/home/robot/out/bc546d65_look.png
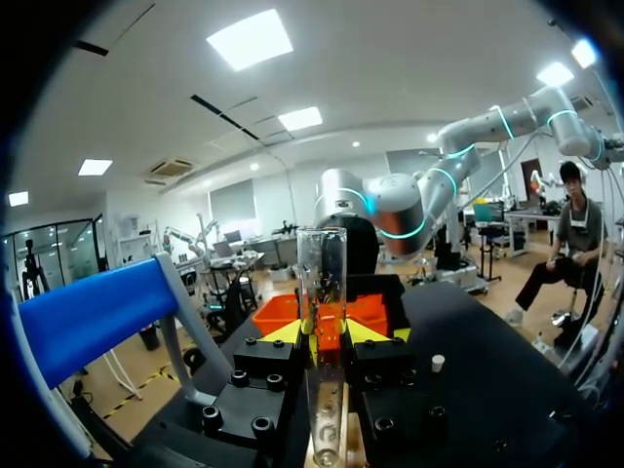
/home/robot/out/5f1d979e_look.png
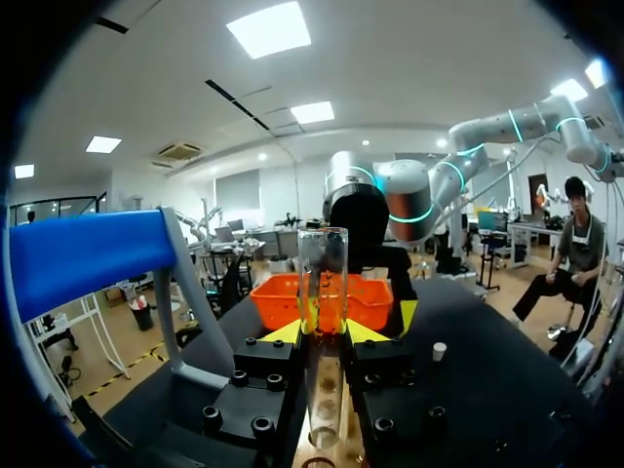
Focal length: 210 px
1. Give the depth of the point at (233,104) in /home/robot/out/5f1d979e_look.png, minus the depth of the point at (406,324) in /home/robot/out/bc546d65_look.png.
1.90 m.
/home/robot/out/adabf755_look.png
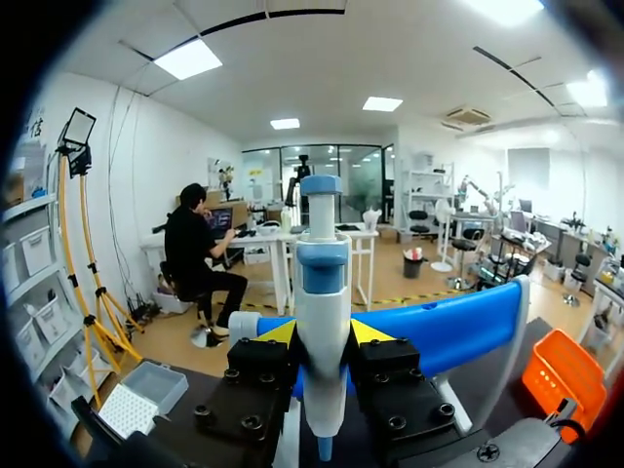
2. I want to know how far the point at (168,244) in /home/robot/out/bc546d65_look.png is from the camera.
~2.23 m.
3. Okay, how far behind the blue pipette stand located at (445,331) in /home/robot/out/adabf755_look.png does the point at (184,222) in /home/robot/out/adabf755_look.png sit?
~1.07 m.
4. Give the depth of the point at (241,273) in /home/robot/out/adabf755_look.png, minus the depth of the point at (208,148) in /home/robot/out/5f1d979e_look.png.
-0.58 m.
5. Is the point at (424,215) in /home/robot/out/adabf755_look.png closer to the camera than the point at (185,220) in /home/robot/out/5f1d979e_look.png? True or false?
False.
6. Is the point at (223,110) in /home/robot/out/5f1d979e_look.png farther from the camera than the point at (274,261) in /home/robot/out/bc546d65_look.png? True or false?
False.
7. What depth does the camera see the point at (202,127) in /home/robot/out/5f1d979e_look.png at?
~2.46 m.
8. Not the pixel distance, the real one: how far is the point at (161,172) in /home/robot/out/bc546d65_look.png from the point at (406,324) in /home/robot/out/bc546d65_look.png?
~4.53 m.
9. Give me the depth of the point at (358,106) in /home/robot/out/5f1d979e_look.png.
~2.62 m.
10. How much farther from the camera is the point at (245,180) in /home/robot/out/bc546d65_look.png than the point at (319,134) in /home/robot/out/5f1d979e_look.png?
1.93 m.
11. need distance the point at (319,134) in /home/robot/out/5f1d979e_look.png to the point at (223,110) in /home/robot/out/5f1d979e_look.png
~1.82 m.
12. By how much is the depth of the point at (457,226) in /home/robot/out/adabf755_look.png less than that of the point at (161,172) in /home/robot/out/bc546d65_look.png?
0.49 m.
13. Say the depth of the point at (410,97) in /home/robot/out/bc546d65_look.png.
~2.29 m.
